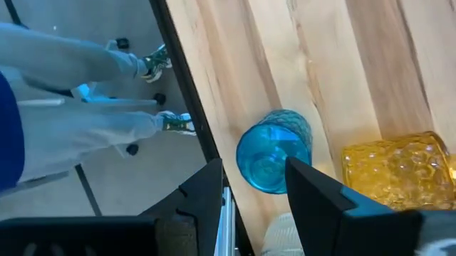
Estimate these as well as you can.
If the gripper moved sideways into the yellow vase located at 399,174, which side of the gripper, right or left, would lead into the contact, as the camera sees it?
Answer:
right
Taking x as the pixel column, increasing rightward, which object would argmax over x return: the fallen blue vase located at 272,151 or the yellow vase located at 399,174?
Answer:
the yellow vase
